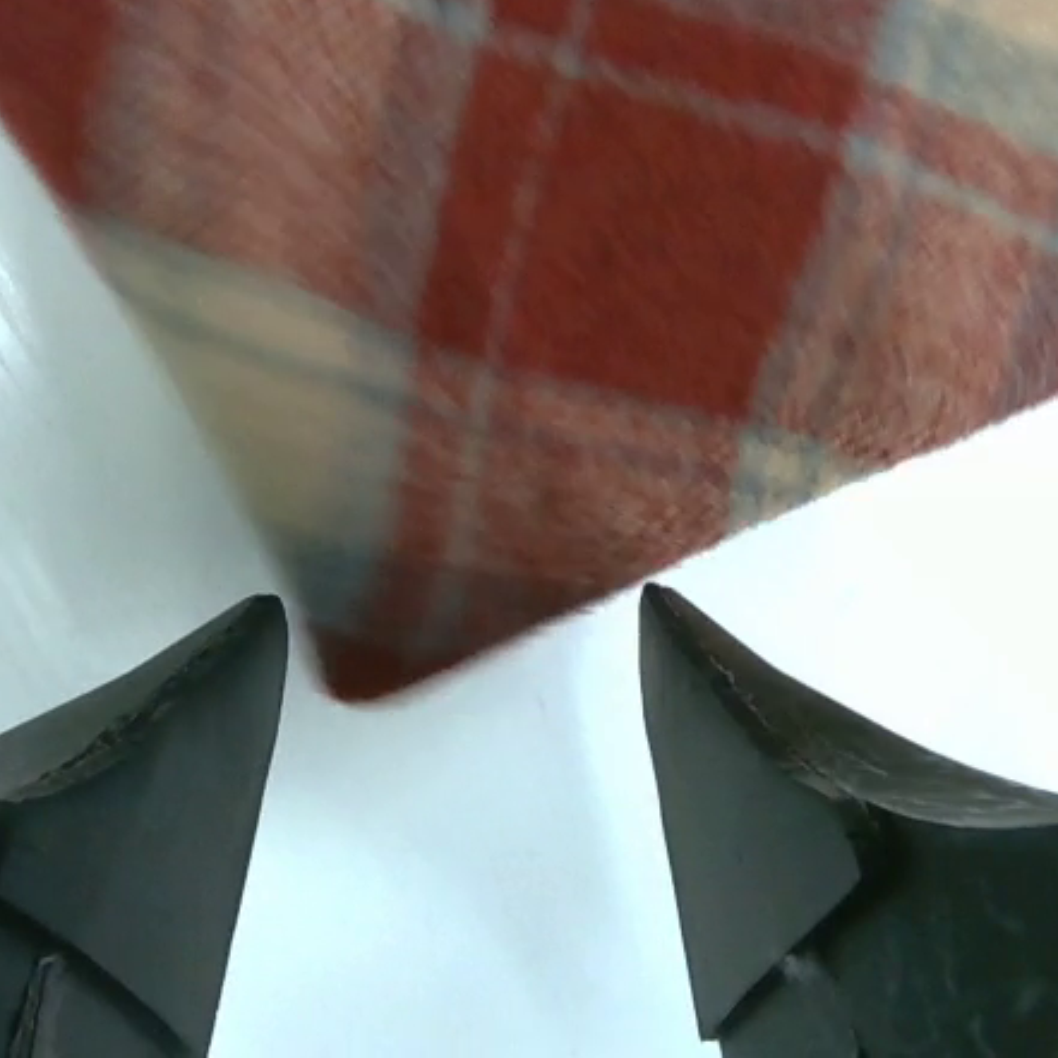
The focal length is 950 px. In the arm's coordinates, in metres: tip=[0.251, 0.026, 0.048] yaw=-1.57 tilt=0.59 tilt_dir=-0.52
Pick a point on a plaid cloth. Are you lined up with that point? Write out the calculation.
Plaid cloth: at (550, 241)
Spot straight below the gripper: (432, 567)
Error right in the picture ≈ 0.019 m
Error up in the picture ≈ 0.054 m
Picture right, in the arm's axes = (cos(yaw), sin(yaw)) = (cos(-1.57), sin(-1.57)) = (0.001, -1.000)
Picture up, in the arm's axes = (-sin(yaw), cos(yaw)) = (1.000, 0.001)
Move = error right * picture right + error up * picture up = 0.019 * (0.001, -1.000) + 0.054 * (1.000, 0.001) = (0.054, -0.019) m
New position = tip + move = (0.251, 0.026) + (0.054, -0.019) = (0.305, 0.007) m
Length of the move = sqrt(0.054^2 + (-0.019)^2) = 0.057 m
Lined up (within 0.02 m)? 0.057 >= 0.02, so no
